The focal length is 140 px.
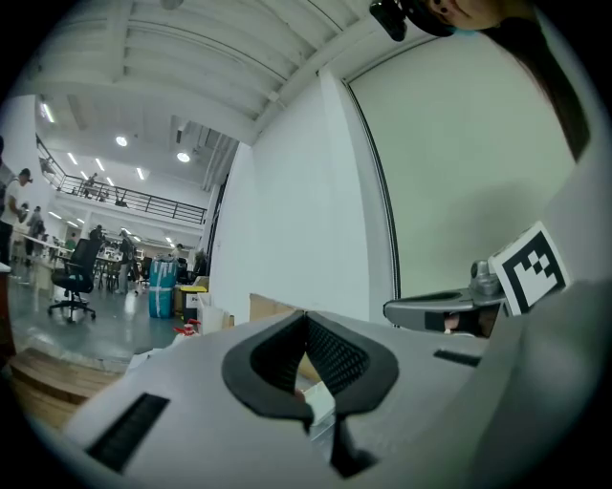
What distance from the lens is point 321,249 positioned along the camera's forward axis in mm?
464

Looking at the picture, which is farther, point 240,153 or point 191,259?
point 191,259

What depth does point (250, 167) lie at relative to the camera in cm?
145.5

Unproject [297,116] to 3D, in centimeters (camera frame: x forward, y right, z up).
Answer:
(87.2, -5.2, 93.0)

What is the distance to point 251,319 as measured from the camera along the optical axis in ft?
2.461

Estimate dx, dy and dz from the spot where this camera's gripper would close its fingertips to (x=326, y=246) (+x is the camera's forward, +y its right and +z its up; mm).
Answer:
(341, 60, 37)

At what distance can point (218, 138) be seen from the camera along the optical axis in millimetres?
3795

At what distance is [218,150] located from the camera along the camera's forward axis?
13.860ft

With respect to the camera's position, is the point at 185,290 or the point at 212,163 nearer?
the point at 185,290

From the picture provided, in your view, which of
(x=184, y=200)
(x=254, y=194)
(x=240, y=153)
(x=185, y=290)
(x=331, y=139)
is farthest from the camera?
(x=184, y=200)

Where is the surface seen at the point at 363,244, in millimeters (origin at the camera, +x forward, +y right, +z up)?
(347, 148, -6)

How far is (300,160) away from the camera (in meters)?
0.683

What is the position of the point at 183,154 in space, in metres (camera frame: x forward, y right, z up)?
(4.072, -4.724, 3.410)

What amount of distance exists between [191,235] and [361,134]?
703.9 cm

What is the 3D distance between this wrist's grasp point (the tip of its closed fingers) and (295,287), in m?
0.438

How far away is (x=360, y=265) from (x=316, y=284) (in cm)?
16.4

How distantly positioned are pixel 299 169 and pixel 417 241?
599 millimetres

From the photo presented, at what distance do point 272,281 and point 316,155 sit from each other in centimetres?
62.1

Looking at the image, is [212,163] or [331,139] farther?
[212,163]

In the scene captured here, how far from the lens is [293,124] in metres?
0.893

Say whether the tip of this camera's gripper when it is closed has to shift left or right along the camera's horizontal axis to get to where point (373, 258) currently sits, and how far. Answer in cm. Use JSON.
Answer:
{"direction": "right", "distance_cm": 17.2}

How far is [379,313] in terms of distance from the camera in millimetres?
343

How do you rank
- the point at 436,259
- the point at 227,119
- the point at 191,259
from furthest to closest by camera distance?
the point at 191,259
the point at 227,119
the point at 436,259

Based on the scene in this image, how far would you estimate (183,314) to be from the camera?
165.4 centimetres

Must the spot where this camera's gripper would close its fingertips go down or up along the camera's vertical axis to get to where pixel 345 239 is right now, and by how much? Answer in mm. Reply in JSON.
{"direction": "up", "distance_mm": 61}

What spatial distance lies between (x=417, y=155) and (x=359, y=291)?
1.936ft

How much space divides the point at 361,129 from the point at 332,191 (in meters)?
0.506
